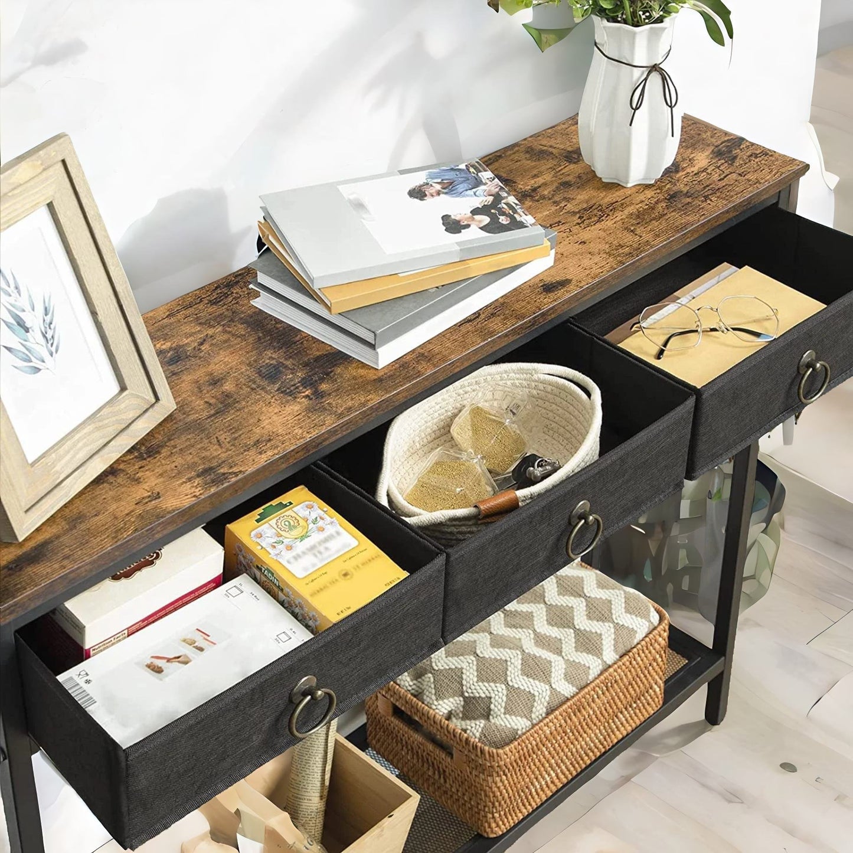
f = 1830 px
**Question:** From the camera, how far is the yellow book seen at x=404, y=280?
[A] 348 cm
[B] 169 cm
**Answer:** B

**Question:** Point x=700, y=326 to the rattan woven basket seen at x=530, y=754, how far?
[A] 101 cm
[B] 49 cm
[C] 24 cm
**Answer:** B

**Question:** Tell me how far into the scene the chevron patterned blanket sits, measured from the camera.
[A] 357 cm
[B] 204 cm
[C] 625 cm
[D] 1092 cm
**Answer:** B

